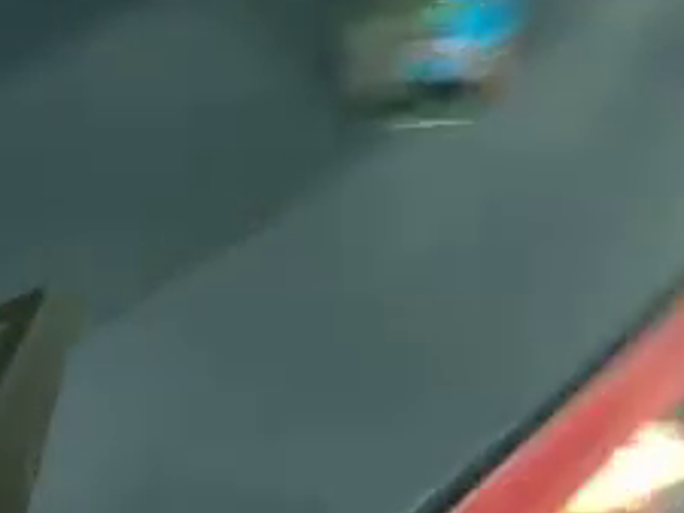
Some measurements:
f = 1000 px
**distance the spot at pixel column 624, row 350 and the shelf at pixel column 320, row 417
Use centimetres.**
12.6cm.

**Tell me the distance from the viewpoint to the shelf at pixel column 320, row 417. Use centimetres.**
37.0cm.

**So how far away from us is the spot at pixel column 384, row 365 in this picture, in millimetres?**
386mm.

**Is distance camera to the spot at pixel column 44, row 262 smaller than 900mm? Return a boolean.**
True

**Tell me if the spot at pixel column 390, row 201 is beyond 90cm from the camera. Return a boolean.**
False

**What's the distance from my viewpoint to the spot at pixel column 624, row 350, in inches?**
15.5in.

